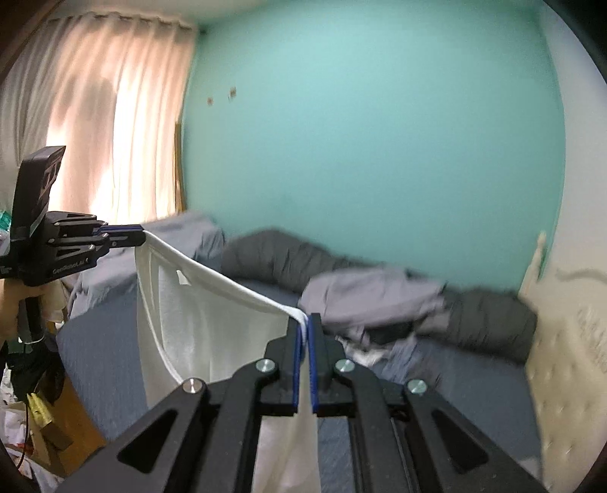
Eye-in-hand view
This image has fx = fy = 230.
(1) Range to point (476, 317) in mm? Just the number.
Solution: 815
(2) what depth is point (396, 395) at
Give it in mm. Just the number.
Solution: 65
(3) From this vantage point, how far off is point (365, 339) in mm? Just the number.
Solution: 859
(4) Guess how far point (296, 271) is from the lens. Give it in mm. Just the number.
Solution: 1203
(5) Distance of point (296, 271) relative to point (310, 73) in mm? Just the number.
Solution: 1254
